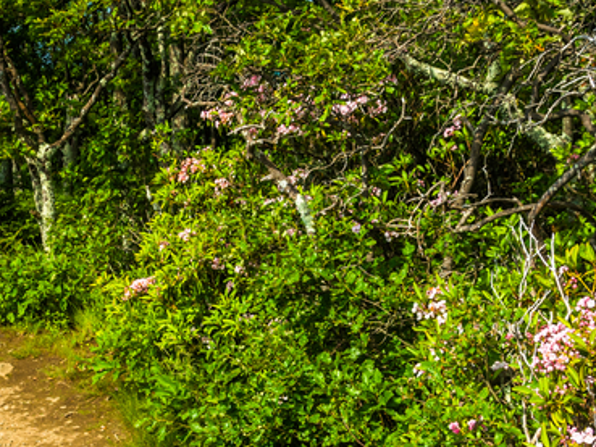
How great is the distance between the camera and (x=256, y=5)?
11.1 metres

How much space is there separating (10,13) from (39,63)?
2.08m

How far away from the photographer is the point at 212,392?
623 centimetres

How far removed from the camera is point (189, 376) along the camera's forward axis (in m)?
6.90

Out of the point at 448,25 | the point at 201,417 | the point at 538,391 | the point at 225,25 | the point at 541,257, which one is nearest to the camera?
the point at 538,391

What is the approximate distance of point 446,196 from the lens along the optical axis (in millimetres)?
7455

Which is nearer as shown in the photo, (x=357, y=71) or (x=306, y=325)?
(x=306, y=325)

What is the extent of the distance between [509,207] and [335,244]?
101 inches

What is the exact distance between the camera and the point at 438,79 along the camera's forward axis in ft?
27.2

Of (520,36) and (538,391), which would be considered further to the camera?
(520,36)

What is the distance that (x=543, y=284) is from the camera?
4.23 metres

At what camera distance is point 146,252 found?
8.35m

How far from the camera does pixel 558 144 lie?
707 centimetres

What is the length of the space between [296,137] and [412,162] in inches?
55.0

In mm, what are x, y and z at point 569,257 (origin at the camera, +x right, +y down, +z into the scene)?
(1395, 187, 4348)

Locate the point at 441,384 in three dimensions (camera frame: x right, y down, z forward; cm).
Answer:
(79, 91, 454)

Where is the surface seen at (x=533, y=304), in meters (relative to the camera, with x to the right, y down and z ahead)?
(1.25, 0.45, 4.47)

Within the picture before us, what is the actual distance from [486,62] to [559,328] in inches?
202

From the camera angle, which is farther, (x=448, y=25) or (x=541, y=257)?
(x=448, y=25)

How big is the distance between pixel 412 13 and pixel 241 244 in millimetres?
2687

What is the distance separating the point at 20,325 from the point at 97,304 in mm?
1234

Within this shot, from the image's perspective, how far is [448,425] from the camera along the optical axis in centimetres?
444

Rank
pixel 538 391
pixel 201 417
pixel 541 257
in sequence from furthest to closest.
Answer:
pixel 201 417 > pixel 541 257 > pixel 538 391
